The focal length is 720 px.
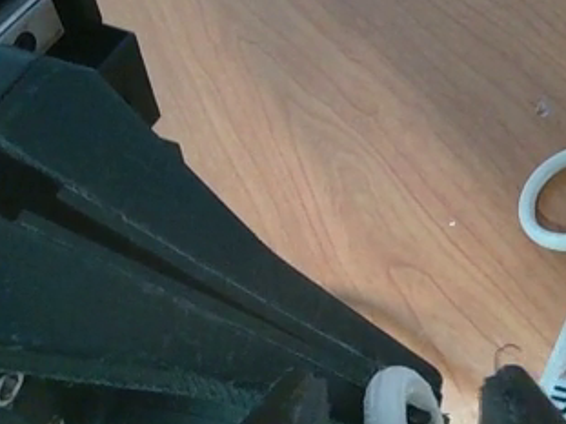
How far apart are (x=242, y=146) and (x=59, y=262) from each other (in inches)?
9.83

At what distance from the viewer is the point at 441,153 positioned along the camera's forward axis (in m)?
0.254

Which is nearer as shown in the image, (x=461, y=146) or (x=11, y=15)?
(x=11, y=15)

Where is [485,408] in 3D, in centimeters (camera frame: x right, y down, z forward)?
(2.5, 2.4, 8.7)

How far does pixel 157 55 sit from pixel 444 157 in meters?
0.246

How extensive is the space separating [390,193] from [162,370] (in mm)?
179

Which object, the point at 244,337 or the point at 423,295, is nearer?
the point at 244,337

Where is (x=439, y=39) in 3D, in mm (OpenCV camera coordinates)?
(61, -67, 269)

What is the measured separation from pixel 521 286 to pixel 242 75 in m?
0.201

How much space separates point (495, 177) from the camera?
0.763 feet

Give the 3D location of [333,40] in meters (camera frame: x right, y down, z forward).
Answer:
(0.023, -0.077, 0.319)

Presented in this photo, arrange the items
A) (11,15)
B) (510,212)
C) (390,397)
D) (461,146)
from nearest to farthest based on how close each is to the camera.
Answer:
(390,397) → (11,15) → (510,212) → (461,146)

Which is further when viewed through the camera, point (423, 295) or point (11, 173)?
point (423, 295)

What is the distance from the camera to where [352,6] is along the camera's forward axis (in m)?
0.315

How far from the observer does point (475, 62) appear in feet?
0.827

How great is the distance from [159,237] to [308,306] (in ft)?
0.079

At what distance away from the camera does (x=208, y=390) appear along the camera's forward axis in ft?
0.333

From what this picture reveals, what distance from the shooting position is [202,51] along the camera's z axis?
1.325 ft

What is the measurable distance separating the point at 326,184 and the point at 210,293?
192 mm

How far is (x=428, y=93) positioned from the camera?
0.873 ft

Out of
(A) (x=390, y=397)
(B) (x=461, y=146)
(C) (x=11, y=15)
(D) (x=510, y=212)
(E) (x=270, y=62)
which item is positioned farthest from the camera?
(E) (x=270, y=62)

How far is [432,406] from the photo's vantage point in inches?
4.25

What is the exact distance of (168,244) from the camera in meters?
0.108
